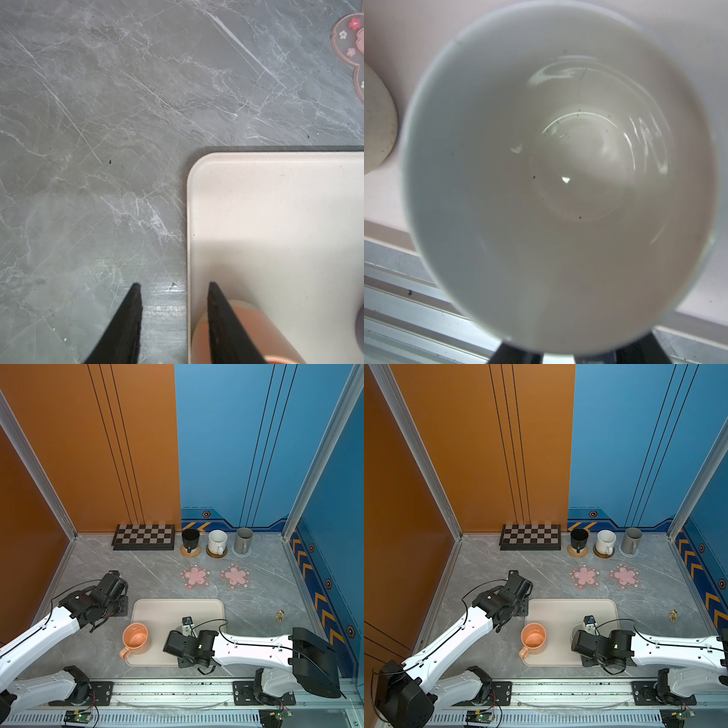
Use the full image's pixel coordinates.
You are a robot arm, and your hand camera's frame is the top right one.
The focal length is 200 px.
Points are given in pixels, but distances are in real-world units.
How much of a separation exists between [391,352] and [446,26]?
10.24 inches

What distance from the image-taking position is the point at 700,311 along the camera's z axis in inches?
4.91

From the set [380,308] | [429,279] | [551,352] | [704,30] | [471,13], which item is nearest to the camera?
[551,352]

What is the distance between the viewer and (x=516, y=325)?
74 millimetres

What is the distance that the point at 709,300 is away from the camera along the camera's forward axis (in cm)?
12.2

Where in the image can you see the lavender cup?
(562, 176)

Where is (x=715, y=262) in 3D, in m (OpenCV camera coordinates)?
(0.109, 0.049, 0.117)

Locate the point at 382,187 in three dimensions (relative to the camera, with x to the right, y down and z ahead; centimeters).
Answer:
(-12.4, 0.4, 18.2)

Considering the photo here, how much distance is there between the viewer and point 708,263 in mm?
119

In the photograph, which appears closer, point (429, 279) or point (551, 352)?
point (551, 352)

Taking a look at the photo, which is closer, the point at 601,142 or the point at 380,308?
the point at 601,142

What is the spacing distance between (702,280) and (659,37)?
14.7 centimetres

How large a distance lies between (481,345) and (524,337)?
153 mm

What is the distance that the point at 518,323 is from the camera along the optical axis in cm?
7.4

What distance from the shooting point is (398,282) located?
0.20 metres

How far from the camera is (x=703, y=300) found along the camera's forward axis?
12.3 centimetres

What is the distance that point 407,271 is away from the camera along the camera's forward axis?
0.638 feet

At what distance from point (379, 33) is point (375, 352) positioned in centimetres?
25.3
